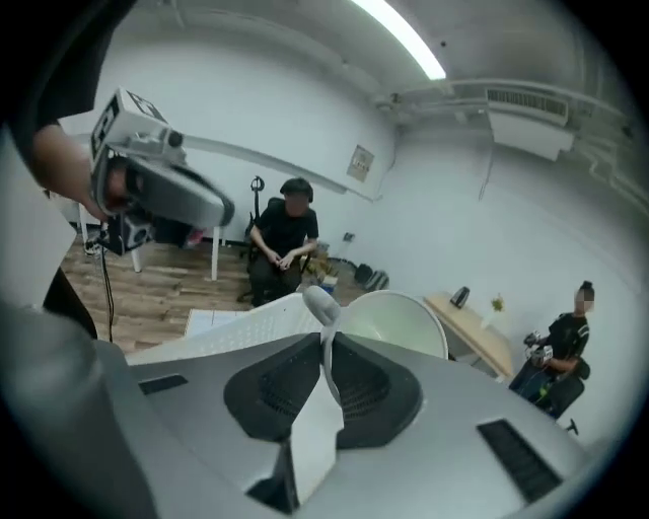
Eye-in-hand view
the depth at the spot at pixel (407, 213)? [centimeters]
236.9 cm
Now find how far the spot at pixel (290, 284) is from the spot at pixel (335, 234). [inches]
77.2 in
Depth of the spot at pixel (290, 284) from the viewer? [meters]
1.210 m
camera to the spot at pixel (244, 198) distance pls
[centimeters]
199.8 cm
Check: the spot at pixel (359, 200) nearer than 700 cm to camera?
Yes
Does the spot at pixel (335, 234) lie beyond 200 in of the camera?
No
